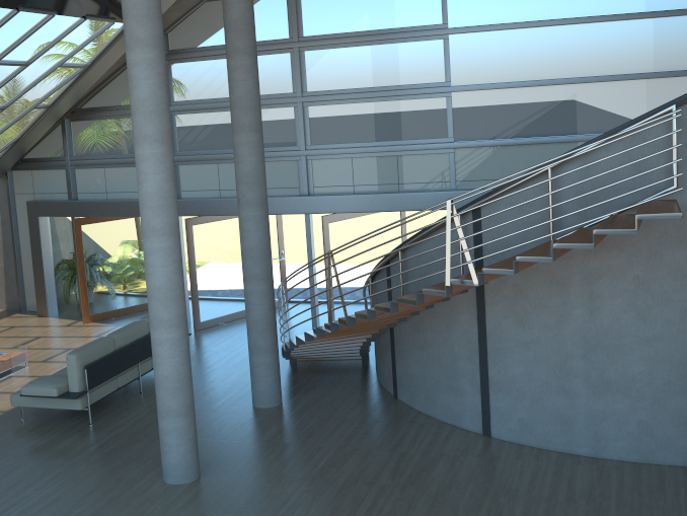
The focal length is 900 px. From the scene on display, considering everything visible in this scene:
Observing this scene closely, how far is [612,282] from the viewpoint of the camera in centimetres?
890

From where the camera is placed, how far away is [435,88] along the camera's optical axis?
14060mm

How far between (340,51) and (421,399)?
245 inches

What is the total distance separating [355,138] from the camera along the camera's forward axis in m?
14.6

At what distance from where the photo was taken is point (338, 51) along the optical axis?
1440cm

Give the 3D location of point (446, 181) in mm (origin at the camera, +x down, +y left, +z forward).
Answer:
(-1216, -1638, 14340)

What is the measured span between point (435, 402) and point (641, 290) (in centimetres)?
292

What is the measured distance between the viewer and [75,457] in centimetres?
1010

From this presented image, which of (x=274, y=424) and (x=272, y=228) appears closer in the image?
(x=274, y=424)

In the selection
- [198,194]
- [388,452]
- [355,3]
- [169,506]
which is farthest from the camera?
[198,194]

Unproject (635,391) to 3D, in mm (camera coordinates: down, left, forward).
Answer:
(1307, -2869, 9003)

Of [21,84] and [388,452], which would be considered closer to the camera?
[388,452]

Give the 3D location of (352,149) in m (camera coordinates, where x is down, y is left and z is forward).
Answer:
(-1.77, -0.14, 14.57)

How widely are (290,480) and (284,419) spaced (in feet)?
5.93

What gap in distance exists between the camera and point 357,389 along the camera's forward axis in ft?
39.1

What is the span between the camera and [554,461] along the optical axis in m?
9.27

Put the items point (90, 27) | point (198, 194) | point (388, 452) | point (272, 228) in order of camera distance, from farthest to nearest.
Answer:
point (272, 228)
point (198, 194)
point (90, 27)
point (388, 452)

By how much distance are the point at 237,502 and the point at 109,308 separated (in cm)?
907

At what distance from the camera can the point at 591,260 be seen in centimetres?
895

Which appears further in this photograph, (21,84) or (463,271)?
(21,84)

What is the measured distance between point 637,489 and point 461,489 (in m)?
1.62

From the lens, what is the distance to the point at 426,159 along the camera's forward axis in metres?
14.4

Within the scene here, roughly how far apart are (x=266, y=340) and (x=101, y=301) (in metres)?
6.68
